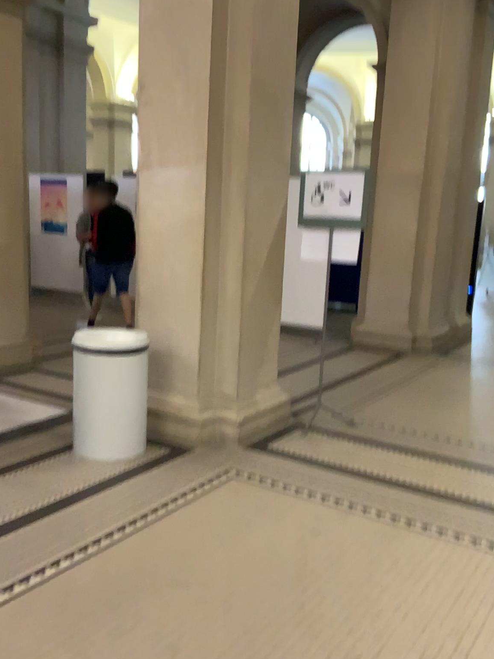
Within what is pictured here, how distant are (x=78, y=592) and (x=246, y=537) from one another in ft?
2.78

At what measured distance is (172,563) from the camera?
293 cm

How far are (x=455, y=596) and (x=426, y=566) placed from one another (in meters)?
0.24

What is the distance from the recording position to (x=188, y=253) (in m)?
4.41

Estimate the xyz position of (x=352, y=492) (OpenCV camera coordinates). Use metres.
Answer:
(0.59, 0.91, 3.81)

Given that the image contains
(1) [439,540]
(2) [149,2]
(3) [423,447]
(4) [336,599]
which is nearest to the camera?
(4) [336,599]

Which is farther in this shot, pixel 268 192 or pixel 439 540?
pixel 268 192

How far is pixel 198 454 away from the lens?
4.32 meters

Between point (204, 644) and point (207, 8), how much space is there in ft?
11.2

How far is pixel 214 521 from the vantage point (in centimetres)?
336

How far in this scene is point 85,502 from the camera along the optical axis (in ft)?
11.6

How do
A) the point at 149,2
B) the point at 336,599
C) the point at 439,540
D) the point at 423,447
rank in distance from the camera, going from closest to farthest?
the point at 336,599 → the point at 439,540 → the point at 149,2 → the point at 423,447

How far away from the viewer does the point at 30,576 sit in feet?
9.11

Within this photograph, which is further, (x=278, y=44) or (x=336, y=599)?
(x=278, y=44)

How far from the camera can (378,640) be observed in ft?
8.08

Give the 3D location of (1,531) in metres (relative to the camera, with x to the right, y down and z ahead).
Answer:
(-1.14, 0.93, 3.17)

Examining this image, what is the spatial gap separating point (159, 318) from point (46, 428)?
1.08 metres

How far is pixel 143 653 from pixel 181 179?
2.87 meters

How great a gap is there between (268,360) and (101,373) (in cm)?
130

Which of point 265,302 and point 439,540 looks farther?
point 265,302

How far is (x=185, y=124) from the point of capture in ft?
14.0

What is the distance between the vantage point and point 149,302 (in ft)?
15.1

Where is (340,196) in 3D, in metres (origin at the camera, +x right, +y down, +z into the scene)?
(0.65, -0.93, 4.81)
